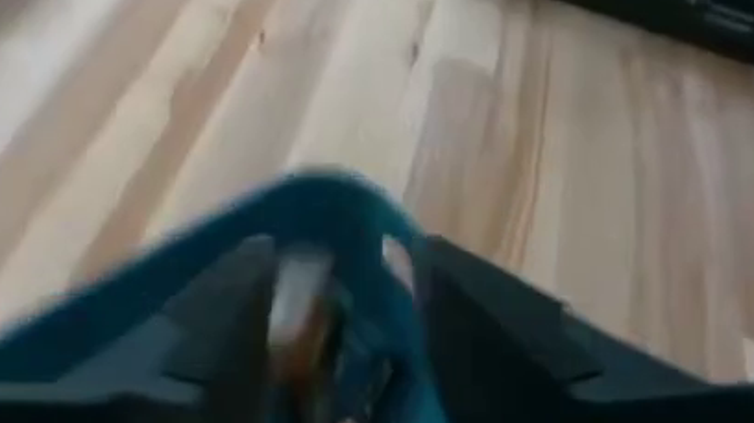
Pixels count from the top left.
How far does the hand have to reach forward to get level with the teal bin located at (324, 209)? Use a full sentence.
The remaining forward travel before the fingers are even with the teal bin is 4.4 in.
gripper axis vs the teal bin: inside 2 in? Yes or no?
yes
